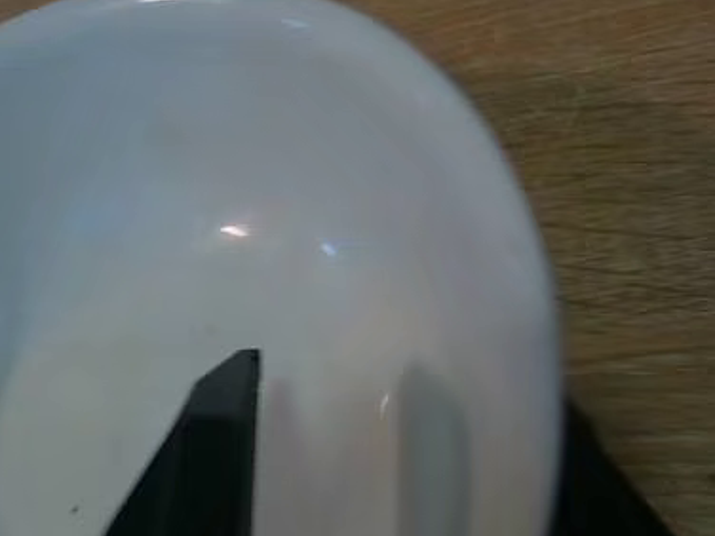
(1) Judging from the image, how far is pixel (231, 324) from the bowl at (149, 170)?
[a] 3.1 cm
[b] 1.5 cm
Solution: a
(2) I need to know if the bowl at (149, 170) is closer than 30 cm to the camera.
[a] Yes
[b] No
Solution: a
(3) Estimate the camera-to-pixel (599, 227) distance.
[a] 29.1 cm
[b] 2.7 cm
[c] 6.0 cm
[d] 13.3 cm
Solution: d
